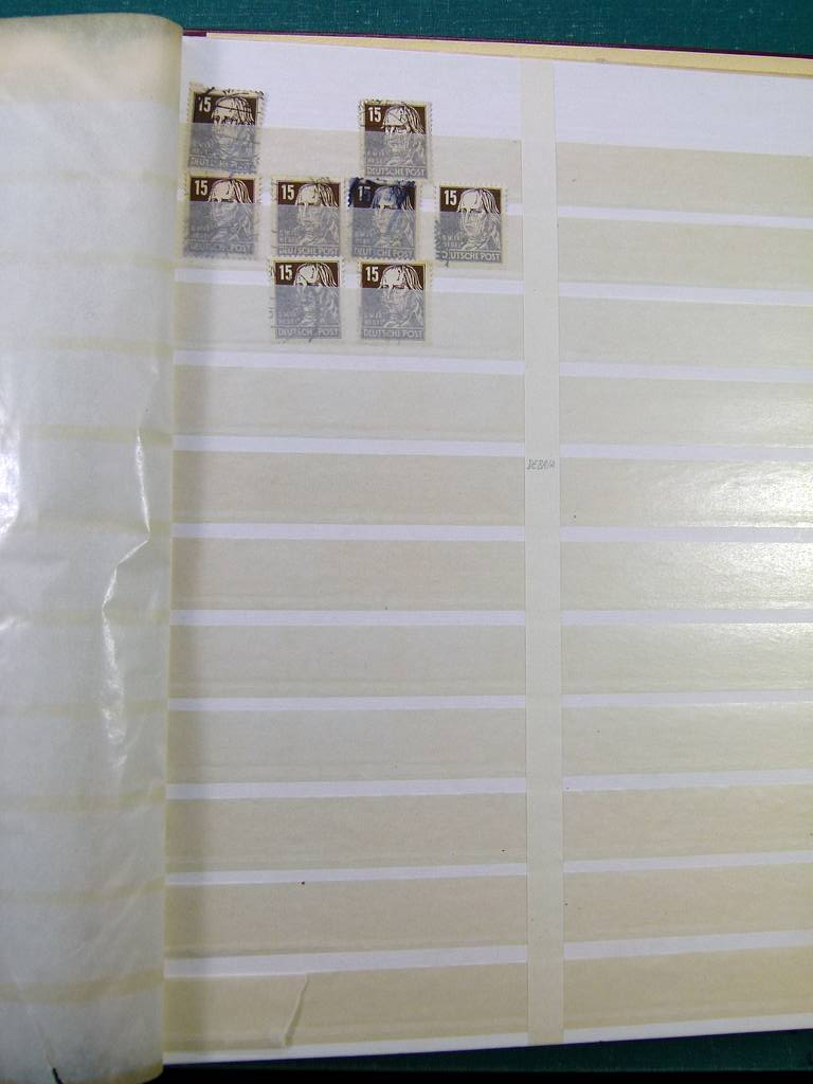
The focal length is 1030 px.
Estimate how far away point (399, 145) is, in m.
0.31
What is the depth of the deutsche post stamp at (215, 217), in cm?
30.2
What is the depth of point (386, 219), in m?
0.31
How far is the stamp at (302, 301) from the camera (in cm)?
30.4
